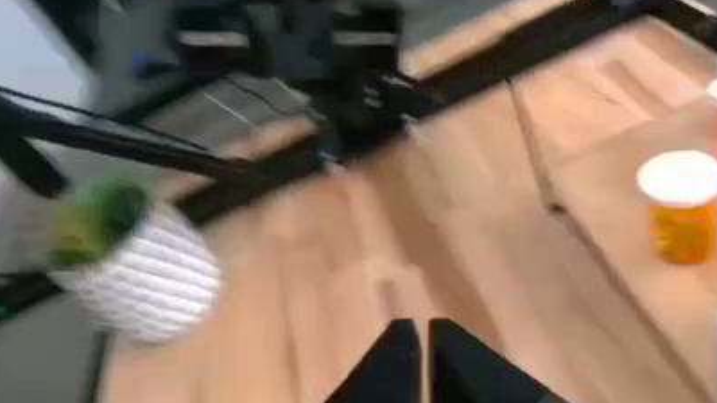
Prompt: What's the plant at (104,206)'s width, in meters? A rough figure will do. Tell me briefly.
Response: For the plant at (104,206), the width is 0.06 meters.

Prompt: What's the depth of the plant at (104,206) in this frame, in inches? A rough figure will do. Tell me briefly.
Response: Relative to the camera, the plant at (104,206) sits at a depth of 21 inches.

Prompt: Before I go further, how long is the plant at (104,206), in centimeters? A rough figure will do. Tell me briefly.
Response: Along its longest axis, the plant at (104,206) measures 11 centimeters.

